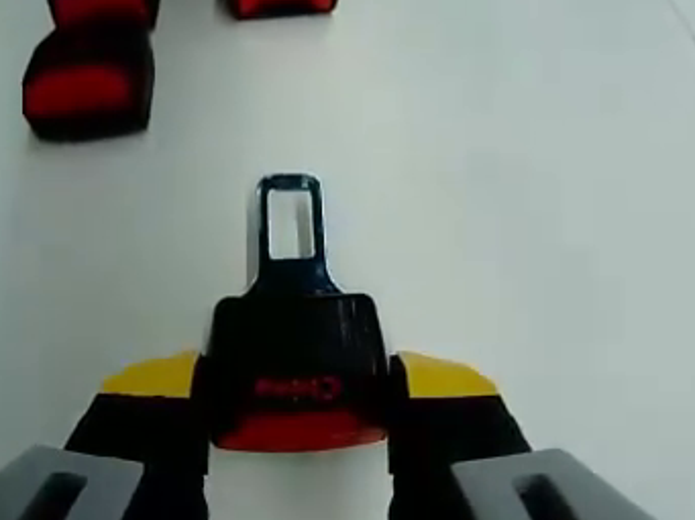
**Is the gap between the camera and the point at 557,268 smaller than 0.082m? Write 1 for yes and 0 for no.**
0

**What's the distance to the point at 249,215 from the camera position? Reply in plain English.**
About 0.148m from the camera.

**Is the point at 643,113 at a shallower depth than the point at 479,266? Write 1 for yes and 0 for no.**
0

